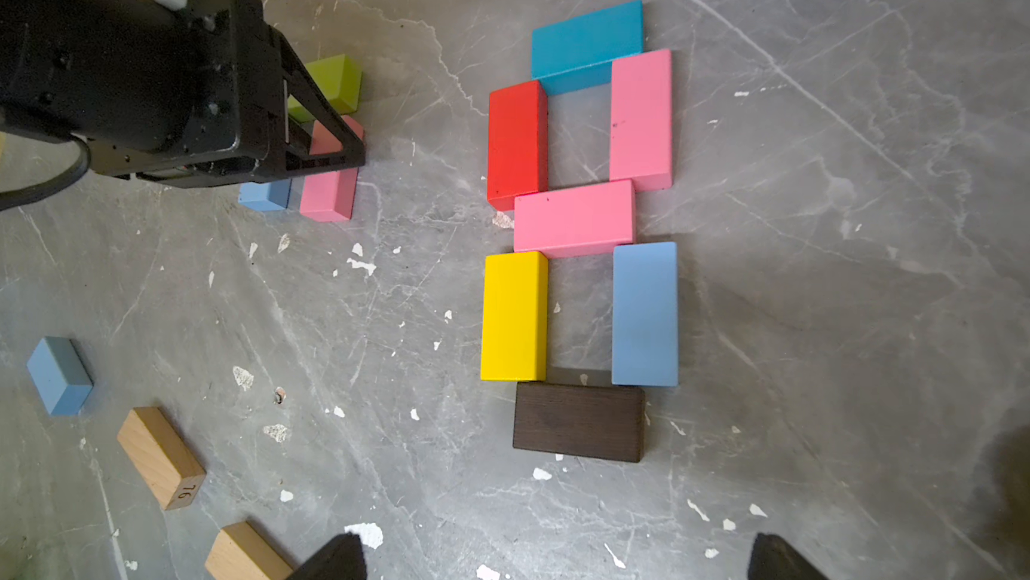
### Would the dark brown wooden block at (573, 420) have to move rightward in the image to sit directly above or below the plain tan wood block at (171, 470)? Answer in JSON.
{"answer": "no"}

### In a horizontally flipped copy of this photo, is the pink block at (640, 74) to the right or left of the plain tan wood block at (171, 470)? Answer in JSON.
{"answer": "left"}

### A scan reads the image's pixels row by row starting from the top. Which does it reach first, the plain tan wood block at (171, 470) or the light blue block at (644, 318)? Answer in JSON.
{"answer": "the light blue block"}

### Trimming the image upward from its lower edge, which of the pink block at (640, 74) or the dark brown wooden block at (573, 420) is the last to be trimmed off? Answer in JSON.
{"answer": "the pink block"}

